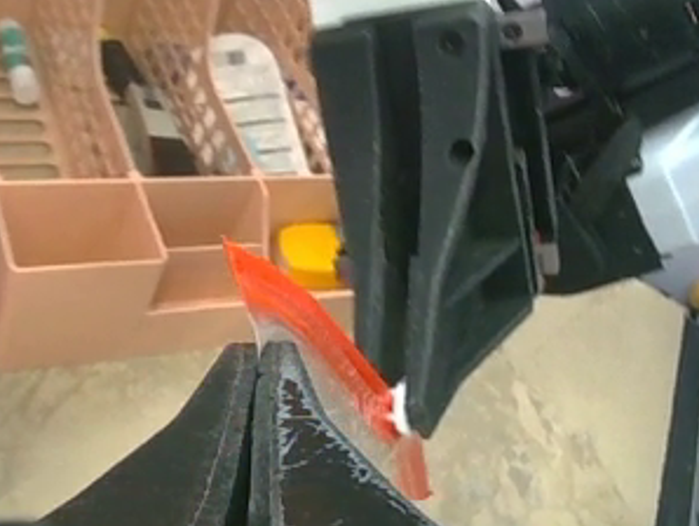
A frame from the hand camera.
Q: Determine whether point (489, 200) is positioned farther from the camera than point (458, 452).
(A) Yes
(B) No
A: (B) No
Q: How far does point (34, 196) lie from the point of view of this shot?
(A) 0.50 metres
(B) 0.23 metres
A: (A) 0.50 metres
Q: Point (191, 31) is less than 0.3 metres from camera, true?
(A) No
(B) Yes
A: (A) No
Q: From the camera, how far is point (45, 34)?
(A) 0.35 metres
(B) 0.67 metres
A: (B) 0.67 metres
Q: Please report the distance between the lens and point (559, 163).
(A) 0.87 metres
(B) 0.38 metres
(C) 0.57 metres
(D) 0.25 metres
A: (B) 0.38 metres
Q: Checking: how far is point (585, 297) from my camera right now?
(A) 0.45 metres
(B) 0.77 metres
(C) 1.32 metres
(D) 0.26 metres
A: (B) 0.77 metres
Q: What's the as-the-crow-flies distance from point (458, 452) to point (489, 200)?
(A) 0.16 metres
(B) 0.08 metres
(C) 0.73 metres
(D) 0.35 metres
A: (D) 0.35 metres
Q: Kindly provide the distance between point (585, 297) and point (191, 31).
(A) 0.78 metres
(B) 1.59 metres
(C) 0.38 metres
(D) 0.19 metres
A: (C) 0.38 metres
